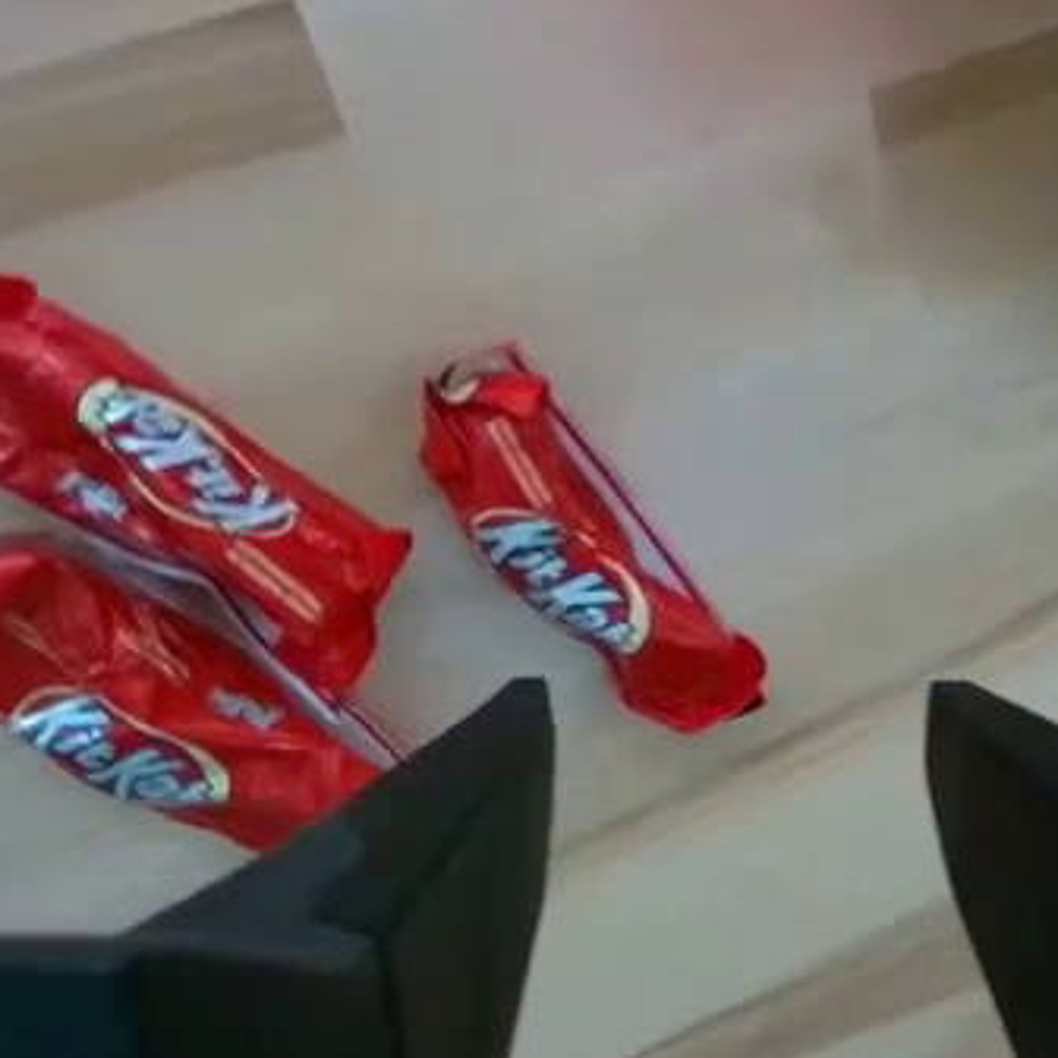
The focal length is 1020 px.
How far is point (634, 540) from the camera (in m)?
0.196
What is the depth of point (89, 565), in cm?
16.2
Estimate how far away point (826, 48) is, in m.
0.192
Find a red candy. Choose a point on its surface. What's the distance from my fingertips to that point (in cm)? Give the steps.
Where the fingertips would meet: at (745, 723), depth ≈ 11.0 cm
Red candy: at (568, 546), depth ≈ 17.5 cm
Ahead = object depth − fingertip depth = 17.5 − 11.0 = 6.5 cm
Right of the fingertips ≈ -2.4 cm
Down from the fingertips ≈ -1.9 cm
Total distance = √(ahead² + right² + down²) = √(6.5² + (-2.4)² + (-1.9)²) = 7.2 cm
